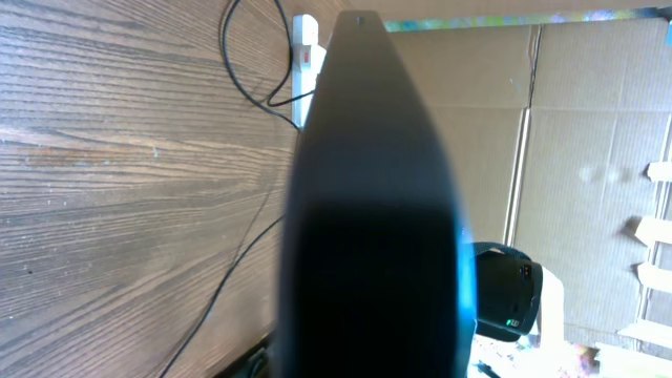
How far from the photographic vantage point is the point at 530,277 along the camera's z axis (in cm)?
23.9

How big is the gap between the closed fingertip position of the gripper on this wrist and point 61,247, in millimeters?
340

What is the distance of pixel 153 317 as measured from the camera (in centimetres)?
42.0

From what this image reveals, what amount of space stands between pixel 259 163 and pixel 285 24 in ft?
0.831

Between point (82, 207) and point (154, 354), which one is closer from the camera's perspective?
point (82, 207)

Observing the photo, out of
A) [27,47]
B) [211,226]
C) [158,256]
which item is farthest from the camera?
[211,226]

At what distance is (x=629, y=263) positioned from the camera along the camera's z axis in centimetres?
82.5

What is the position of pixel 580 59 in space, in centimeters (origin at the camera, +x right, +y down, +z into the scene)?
(60.4, -32.3, 83.8)

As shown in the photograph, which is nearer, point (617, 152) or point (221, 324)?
point (221, 324)

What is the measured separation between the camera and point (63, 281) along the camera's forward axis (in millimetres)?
322

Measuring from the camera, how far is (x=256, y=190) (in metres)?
0.586

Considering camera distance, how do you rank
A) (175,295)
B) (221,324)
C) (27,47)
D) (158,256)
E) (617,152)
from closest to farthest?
(27,47)
(158,256)
(175,295)
(221,324)
(617,152)

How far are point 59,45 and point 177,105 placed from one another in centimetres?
13.2

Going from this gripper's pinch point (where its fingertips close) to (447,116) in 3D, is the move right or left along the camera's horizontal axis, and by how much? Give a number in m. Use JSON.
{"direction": "right", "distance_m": 0.317}

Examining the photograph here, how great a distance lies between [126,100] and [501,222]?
2.970 feet

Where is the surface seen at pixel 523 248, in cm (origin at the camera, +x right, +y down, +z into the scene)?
(50.4, 15.9, 91.6)

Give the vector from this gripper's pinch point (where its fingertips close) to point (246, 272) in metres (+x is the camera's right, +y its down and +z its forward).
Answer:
(-0.154, 0.108, 0.489)

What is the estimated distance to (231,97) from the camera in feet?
1.650

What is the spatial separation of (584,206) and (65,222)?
1032 millimetres

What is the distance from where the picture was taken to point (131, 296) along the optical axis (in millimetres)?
389

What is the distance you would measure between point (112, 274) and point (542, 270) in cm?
41.3

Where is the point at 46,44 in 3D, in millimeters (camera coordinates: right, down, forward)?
(-248, -124, 289)

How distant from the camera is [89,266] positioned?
0.343m

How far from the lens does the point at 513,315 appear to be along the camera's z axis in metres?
0.244

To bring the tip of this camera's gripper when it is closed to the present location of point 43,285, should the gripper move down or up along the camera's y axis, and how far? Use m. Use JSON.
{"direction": "down", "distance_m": 0.053}

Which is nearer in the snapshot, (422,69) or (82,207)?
(82,207)

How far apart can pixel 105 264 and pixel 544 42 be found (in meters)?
1.033
